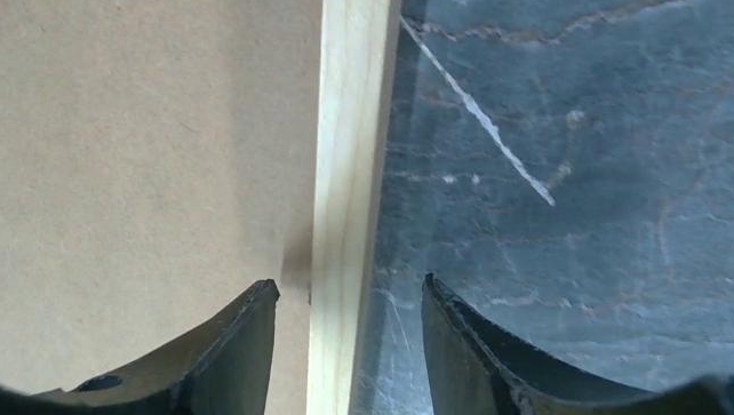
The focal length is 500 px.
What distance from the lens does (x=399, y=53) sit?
126mm

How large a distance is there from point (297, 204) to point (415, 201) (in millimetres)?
34

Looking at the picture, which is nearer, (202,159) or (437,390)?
(437,390)

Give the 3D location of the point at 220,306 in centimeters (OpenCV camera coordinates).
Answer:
(-5.1, 3.5, 17.0)

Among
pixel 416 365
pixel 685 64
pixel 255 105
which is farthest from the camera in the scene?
pixel 416 365

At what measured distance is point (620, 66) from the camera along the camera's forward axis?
0.381 feet

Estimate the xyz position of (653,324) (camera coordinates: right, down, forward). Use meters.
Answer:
(0.082, 0.033, 0.141)

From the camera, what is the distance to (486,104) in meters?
0.13

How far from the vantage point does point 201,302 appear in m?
0.17

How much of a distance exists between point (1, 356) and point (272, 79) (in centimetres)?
19.9

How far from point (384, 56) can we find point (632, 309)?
99 millimetres

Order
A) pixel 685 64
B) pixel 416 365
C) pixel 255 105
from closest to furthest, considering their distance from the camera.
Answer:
pixel 685 64 → pixel 255 105 → pixel 416 365

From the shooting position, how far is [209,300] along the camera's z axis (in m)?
0.17

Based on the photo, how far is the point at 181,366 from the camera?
0.264ft

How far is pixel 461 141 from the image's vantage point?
0.433ft

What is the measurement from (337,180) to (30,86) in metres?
0.10

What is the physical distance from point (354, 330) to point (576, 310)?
67 mm

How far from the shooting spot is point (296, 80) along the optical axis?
0.423ft

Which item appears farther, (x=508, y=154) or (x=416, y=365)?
(x=416, y=365)

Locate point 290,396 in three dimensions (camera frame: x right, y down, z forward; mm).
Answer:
(-29, 72, 183)

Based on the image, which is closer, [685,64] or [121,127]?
[685,64]

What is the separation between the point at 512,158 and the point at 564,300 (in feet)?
0.15

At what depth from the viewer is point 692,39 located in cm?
11.1
